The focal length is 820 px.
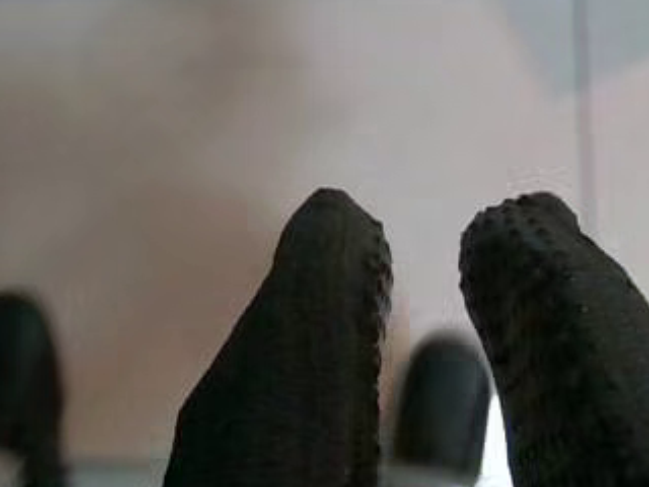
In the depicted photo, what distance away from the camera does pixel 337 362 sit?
7.5 cm

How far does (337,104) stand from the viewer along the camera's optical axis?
67.0cm

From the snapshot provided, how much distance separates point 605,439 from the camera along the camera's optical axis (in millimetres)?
63

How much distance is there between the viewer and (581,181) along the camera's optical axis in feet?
2.114

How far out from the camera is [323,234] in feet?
0.305

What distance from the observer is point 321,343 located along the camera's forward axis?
7.6cm

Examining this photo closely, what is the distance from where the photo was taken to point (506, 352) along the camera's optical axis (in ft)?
0.284

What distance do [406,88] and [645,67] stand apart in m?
0.197

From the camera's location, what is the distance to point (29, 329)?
0.655 m

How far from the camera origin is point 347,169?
2.182ft

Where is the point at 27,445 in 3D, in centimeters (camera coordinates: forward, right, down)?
(61.9, -21.4, 14.4)

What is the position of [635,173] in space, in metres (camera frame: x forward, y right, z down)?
(0.640, 0.252, -0.056)

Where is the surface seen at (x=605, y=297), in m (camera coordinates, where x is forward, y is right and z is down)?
(0.074, 0.026, 0.005)
